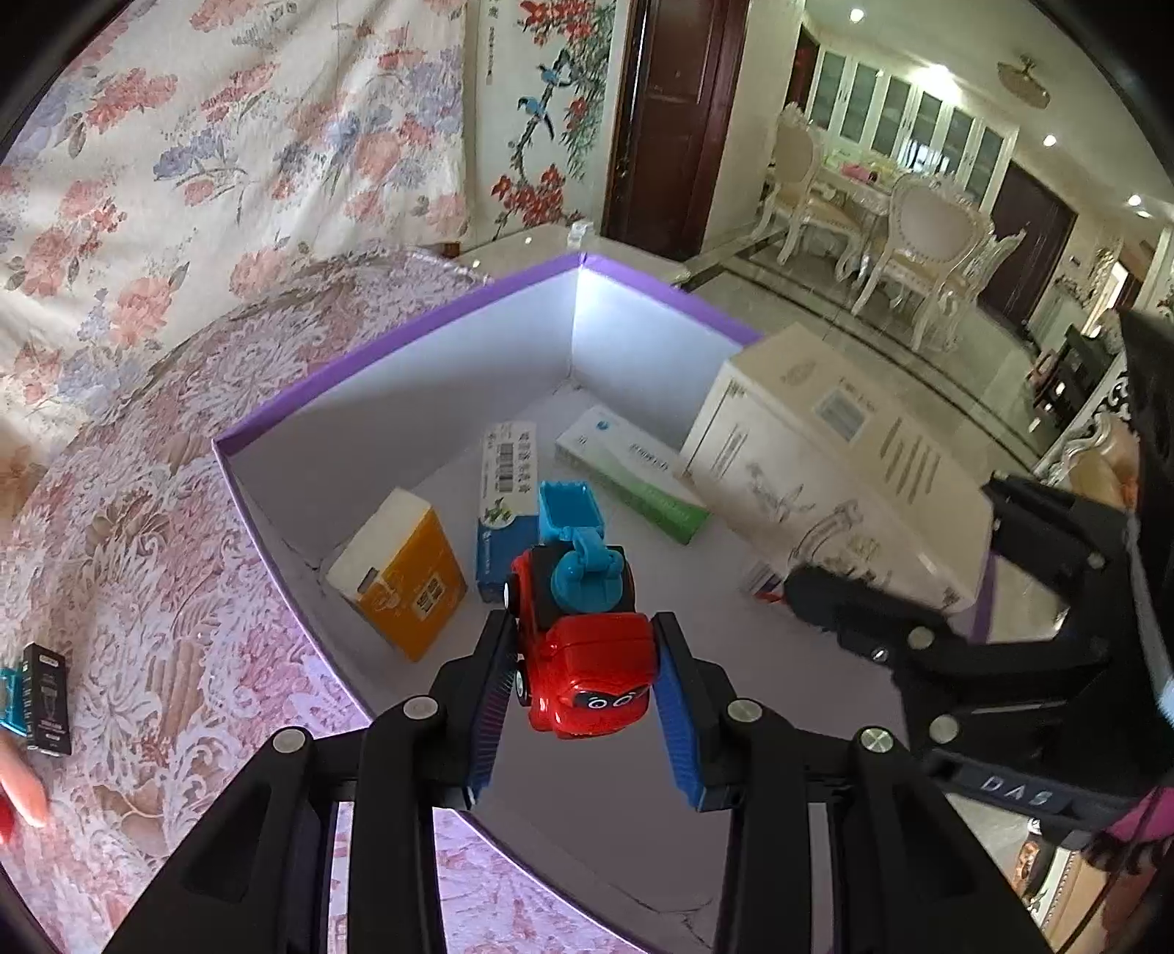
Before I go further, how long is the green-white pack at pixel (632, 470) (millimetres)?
Roughly 105 mm.

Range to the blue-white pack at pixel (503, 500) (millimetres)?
It's 242 mm away.

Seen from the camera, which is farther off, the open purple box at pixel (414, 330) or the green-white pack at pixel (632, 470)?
Farther: the green-white pack

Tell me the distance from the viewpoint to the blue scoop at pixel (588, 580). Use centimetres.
Its depth is about 11.3 cm.

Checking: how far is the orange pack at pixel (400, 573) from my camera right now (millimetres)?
Estimated at 168 mm.

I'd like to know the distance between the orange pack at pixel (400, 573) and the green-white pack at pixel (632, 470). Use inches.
approx 6.1 in

